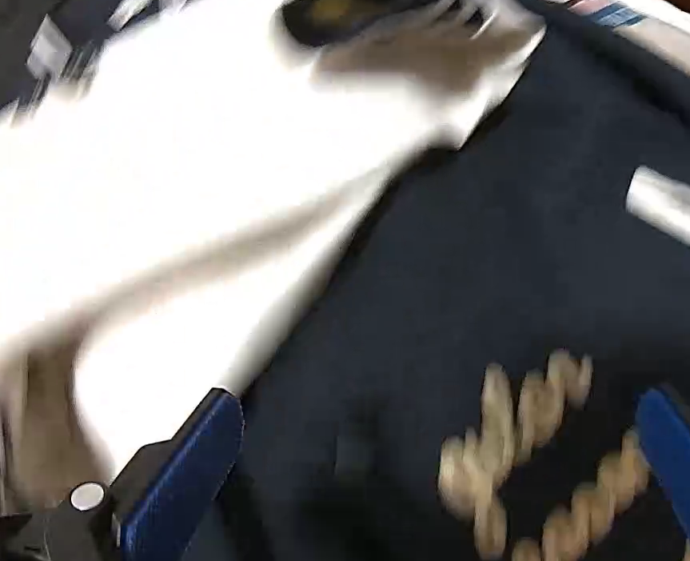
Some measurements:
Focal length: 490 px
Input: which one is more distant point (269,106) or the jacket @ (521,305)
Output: Point (269,106) is the more distant one.
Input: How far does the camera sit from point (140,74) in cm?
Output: Its depth is about 24.1 centimeters.
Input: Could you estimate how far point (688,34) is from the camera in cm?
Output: It's roughly 31.2 centimeters from the lens.
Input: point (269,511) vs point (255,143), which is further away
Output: That would be point (255,143).
